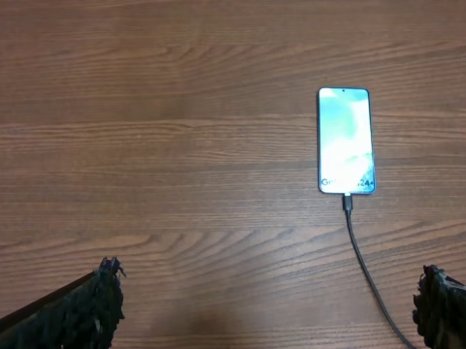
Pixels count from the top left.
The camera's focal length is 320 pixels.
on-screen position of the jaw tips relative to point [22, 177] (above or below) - Below.
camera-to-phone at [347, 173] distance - 43 centimetres.
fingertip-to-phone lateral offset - Right 10 centimetres.
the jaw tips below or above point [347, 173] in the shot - Below.
